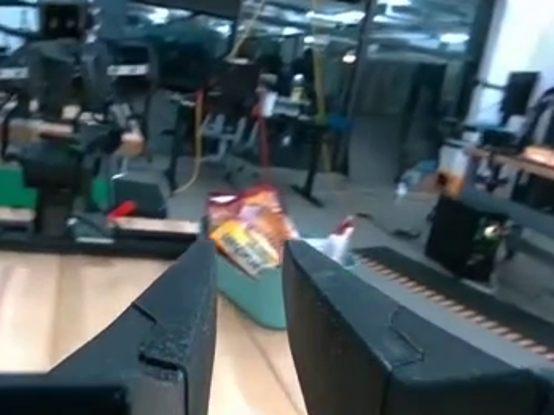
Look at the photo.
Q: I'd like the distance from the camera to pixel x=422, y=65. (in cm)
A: about 515.6 cm
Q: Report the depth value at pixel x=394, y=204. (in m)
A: about 5.250 m
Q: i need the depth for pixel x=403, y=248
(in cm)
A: about 399.3 cm
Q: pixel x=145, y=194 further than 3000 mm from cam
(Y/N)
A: N
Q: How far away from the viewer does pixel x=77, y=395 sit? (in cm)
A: about 3.4 cm
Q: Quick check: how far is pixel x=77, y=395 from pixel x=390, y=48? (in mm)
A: about 5295 mm
